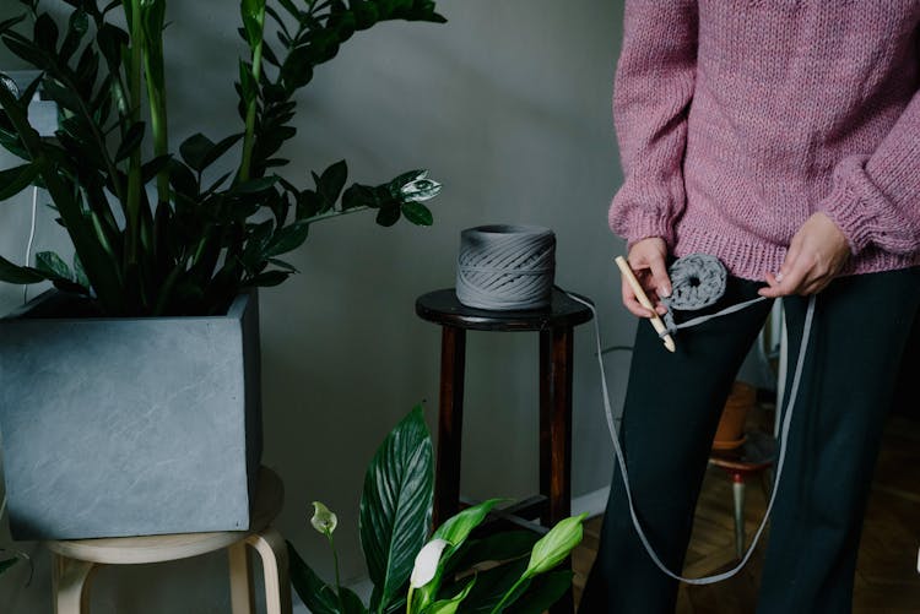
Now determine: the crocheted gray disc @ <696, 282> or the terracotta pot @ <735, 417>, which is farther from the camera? The terracotta pot
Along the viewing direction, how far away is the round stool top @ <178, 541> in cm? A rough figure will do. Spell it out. One hundred ninety-two centimetres
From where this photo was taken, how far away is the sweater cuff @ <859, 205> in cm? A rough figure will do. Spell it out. One hundred ninety-four centimetres
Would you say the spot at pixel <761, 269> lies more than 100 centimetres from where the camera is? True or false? True
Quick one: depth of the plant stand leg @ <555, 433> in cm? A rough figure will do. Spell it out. Two hundred forty-one centimetres
